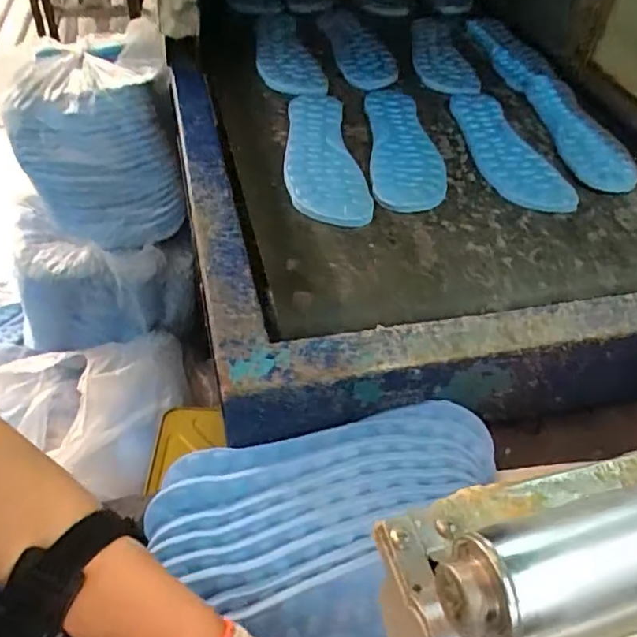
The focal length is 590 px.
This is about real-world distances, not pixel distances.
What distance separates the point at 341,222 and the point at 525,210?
0.202m

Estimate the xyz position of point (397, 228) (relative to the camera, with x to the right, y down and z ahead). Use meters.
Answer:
(0.079, -0.089, 0.586)

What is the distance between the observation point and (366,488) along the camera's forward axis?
0.422 metres

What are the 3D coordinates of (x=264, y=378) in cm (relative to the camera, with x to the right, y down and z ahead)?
(-3.9, 4.4, 42.9)

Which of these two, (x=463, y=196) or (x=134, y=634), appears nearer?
(x=134, y=634)

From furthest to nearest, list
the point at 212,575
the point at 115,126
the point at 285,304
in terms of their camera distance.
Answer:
1. the point at 115,126
2. the point at 285,304
3. the point at 212,575

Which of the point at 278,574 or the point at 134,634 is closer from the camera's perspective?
the point at 134,634

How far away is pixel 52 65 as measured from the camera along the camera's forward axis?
3.180 feet

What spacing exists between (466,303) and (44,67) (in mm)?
827

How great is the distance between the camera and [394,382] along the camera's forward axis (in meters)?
0.458

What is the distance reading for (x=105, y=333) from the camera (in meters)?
1.023

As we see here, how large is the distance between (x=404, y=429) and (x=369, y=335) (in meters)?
0.079

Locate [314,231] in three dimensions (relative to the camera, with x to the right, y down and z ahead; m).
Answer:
(-0.004, -0.082, 0.563)

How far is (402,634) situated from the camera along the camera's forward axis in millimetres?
258

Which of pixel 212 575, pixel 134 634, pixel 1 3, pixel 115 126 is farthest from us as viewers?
pixel 1 3

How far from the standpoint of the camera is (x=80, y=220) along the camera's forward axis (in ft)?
3.159

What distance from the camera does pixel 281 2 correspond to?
3.057 feet

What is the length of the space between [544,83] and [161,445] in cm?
74.9

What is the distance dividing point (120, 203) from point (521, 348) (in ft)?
2.301

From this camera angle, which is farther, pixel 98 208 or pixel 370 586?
pixel 98 208

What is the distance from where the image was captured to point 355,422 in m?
0.471

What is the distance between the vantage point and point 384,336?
46.6 centimetres

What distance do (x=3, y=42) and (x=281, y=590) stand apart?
85.91 inches
